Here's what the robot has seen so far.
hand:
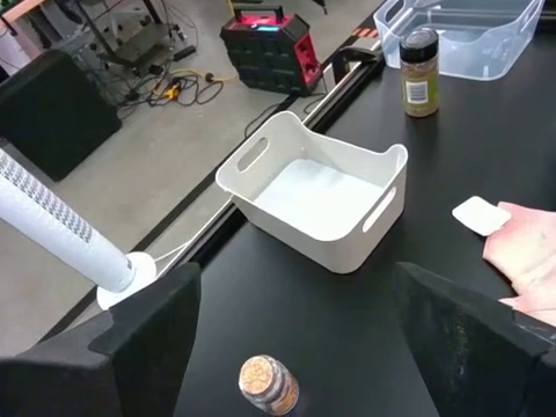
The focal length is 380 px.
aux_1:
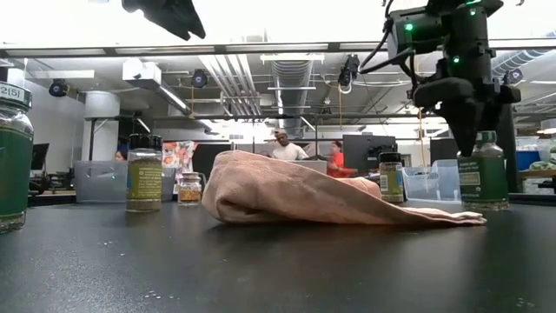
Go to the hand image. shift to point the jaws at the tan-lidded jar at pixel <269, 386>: 0.2 inches to the left; 7.3 inches down
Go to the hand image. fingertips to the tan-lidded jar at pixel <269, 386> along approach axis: 5.7 inches
